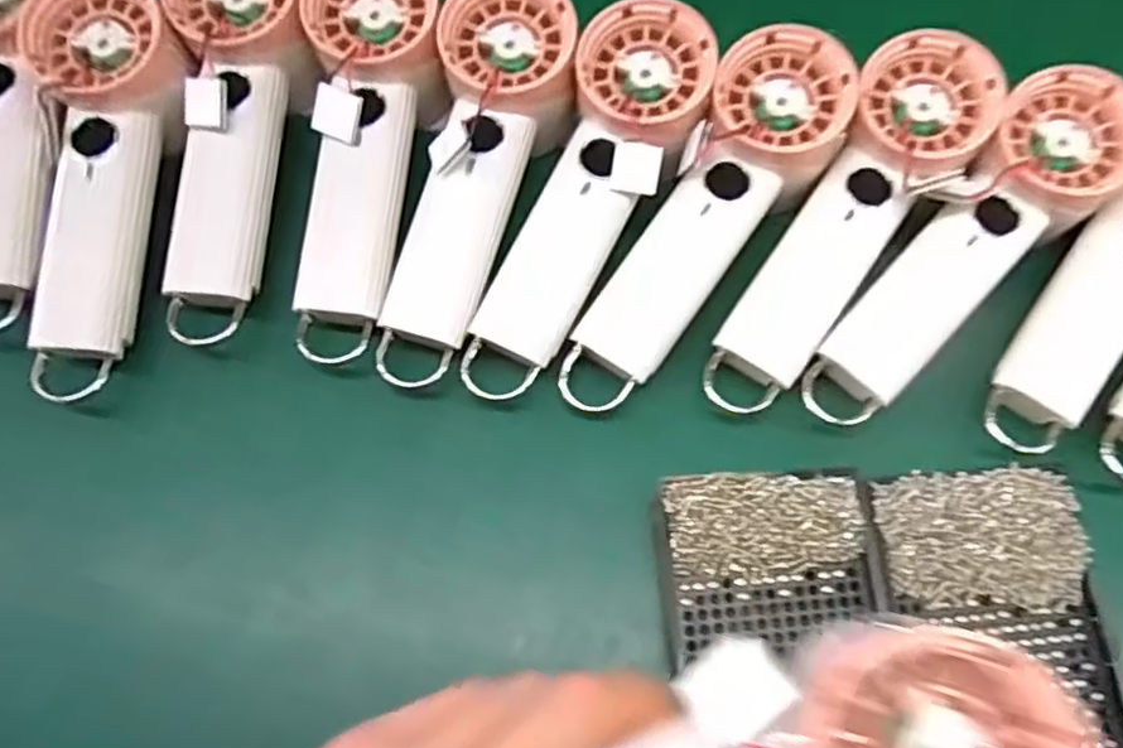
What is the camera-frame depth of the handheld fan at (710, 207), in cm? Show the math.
Edge pixels: (813, 27), (600, 416)
Physical span across the view ≈ 20.7 cm
Span in the image = sqrt((813 - 600)^2 + (416 - 27)^2) = 443 px
Focal length ≈ 780 px
Depth = focal length * physical span / span in the image = 780 * 20.7 / 443 = 36.4 cm
